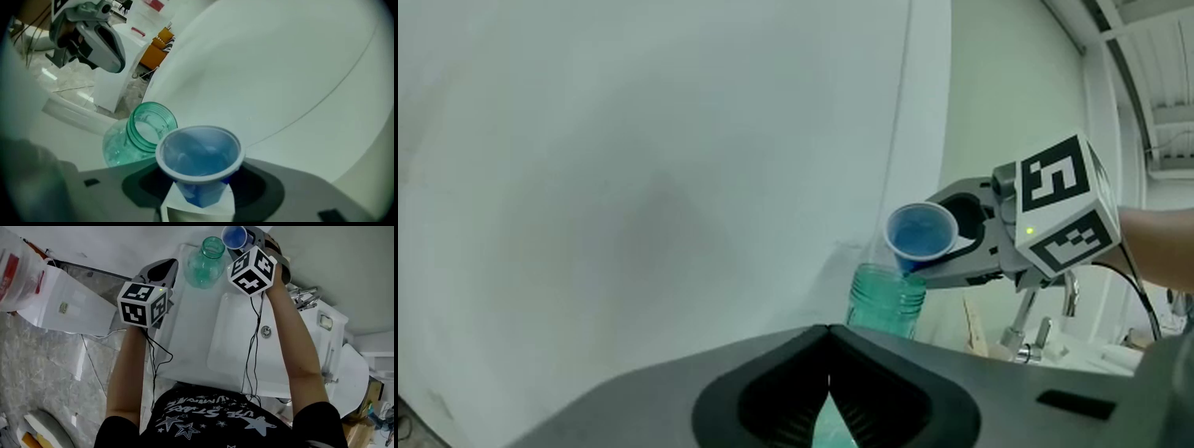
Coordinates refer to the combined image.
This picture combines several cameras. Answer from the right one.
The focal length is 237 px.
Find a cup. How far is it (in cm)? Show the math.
Pixel: (922, 232)
Endpoints: (890, 247), (951, 216)
Size in pixels = √((951 - 890)² + (247 - 216)²) = 68 px
Physical size ≈ 7.5 cm
Distance from the camera = focal length × physical size / size in pixels = 237 × 7.5 / 68 = 26.1 cm
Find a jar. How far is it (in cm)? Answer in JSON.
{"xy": [885, 300], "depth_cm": 17.6}
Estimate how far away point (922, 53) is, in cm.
32.8
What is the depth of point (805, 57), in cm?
27.6
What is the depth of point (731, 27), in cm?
24.6
